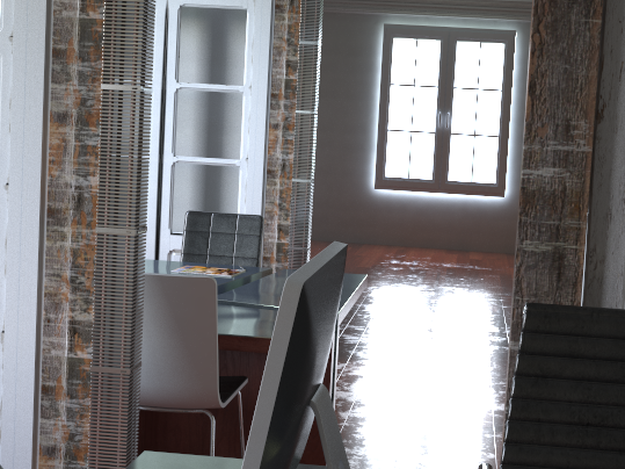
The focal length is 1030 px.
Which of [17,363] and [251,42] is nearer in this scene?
[17,363]

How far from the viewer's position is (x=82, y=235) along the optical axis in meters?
2.95

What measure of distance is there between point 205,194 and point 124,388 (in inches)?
142

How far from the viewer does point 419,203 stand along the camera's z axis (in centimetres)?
1247

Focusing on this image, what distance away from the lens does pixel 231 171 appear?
21.1 feet

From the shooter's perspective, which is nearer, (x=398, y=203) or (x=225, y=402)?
(x=225, y=402)

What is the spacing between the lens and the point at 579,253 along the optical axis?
2653 mm

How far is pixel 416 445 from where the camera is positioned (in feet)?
15.3

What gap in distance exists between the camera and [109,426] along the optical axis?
297cm

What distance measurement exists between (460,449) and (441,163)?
7.93 meters

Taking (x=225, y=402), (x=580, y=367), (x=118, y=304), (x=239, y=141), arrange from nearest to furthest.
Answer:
(x=580, y=367), (x=118, y=304), (x=225, y=402), (x=239, y=141)

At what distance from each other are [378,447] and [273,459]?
3301 mm

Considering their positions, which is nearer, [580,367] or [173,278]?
[580,367]

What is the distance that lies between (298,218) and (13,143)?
123 inches

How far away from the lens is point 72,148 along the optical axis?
9.63ft

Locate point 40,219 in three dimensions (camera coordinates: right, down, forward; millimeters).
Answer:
(-771, -42, 2984)

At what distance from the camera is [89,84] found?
114 inches

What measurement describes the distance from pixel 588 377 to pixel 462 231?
33.2ft

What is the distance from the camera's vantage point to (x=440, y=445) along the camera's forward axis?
15.3ft

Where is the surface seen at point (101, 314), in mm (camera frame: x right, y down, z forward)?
(-592, 223, 2951)

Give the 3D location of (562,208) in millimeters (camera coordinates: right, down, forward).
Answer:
(655, -68, 2648)

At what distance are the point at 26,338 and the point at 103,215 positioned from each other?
423 mm

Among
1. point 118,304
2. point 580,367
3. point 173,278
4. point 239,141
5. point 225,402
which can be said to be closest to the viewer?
point 580,367
